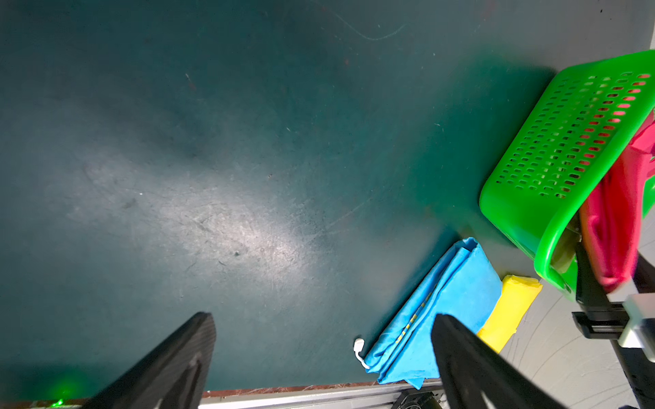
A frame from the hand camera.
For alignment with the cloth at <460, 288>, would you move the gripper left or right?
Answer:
Relative to the gripper, the cloth at <460, 288> is on the right.
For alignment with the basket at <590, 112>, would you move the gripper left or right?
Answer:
Relative to the gripper, the basket is on the right.
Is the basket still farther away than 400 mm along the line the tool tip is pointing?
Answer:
No
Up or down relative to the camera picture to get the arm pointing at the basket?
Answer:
In this camera frame, the fingers aim at the basket once they move up.
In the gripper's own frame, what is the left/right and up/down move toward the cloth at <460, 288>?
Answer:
In the gripper's own frame, pointing the fingers straight at the cloth at <460, 288> calls for a shift of 198 mm right and 172 mm down.
